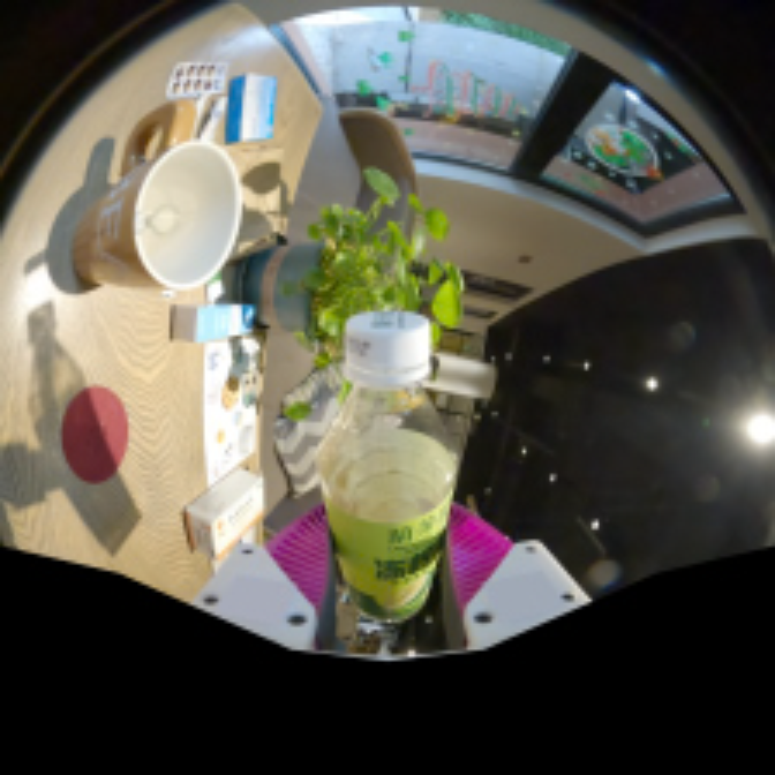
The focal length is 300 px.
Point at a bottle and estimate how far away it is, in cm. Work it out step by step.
Location: (389, 465)
Endpoints: (323, 479), (452, 453)
Size in pixels = sqrt((452 - 323)**2 + (479 - 453)**2) = 132 px
True size ~ 4.4 cm
Depth = focal length * true size / size in pixels = 300 * 4.4 / 132 = 10.0 cm
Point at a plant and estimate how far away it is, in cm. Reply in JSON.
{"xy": [361, 268], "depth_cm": 33.4}
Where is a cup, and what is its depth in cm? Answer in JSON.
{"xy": [174, 216], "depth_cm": 14.7}
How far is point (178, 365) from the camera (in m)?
0.279
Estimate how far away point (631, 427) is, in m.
2.037
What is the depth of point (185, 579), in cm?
28.7
